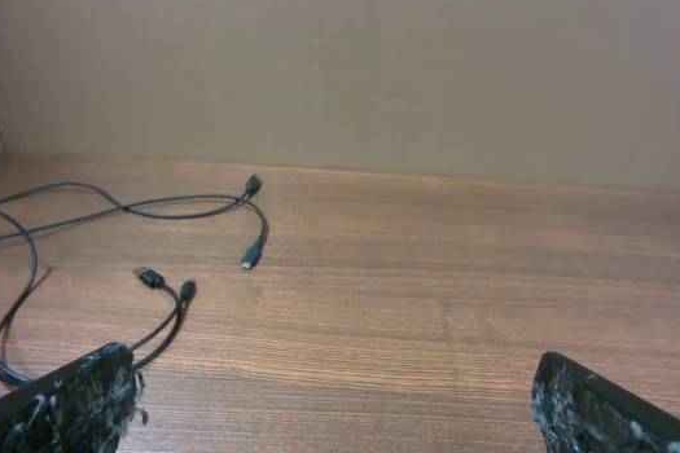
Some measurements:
How far forward must the end effector still travel before its fingertips come level with the small plug at pixel (148, 276) in mm? Answer in JSON.
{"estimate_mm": 251}
Gripper needs to go left or right to reach the small plug at pixel (148, 276)? Answer in JSON.
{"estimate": "left"}
